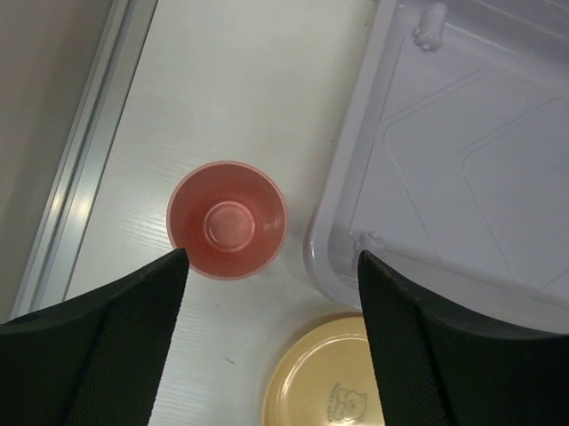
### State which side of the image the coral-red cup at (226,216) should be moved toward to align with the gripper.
right

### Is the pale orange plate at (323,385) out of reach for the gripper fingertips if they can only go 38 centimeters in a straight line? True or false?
false

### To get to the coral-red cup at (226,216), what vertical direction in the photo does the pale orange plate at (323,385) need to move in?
up

